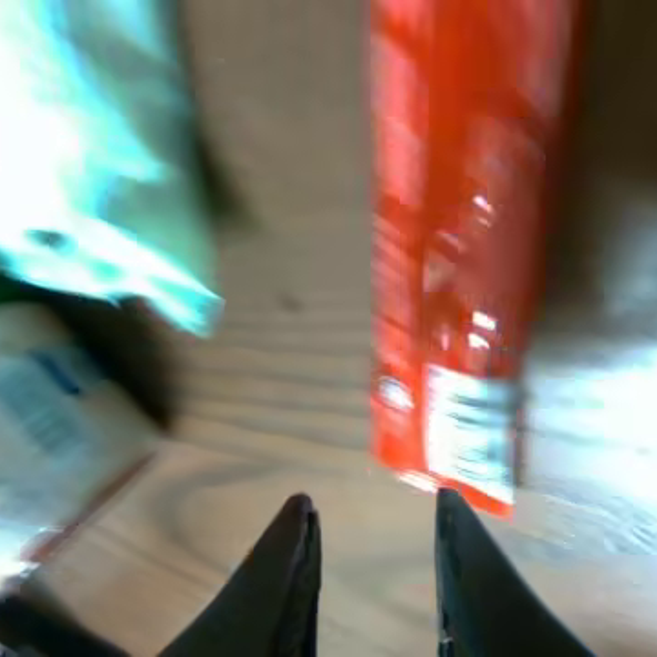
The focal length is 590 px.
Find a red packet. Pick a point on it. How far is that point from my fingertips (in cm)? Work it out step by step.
Where the fingertips would meet: at (363, 543), depth ≈ 9.5 cm
Red packet: at (473, 55), depth ≈ 8.3 cm
Forward = object depth - fingertip depth = 8.3 - 9.5 = -1.2 cm
Right of the fingertips ≈ 1.6 cm
Down from the fingertips ≈ -7.3 cm
Straight-line distance = sqrt(forward^2 + right^2 + down^2) = sqrt((-1.2)^2 + 1.6^2 + (-7.3)^2) = 7.6 cm
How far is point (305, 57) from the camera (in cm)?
9.9
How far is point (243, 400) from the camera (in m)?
0.162
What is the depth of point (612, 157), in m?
0.084
